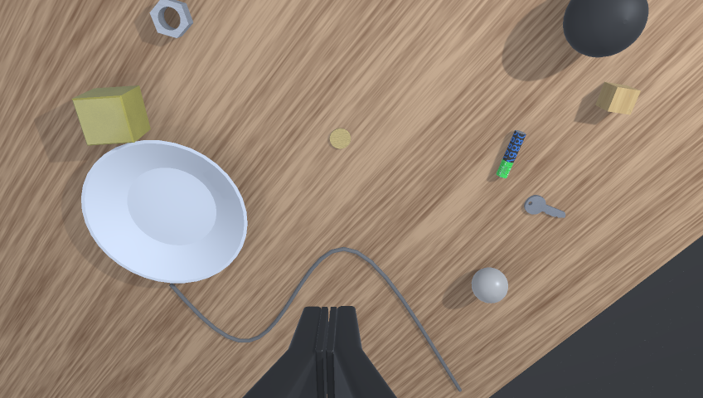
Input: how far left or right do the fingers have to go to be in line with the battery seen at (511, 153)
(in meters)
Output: Something like 0.150 m right.
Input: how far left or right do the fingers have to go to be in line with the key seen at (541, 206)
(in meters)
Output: Something like 0.192 m right.
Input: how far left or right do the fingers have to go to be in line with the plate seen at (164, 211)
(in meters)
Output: Something like 0.172 m left.
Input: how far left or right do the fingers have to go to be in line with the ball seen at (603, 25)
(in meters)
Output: Something like 0.186 m right.
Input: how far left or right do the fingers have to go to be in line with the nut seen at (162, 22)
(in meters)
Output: Something like 0.142 m left.
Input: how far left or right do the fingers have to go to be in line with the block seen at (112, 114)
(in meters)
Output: Something like 0.182 m left.
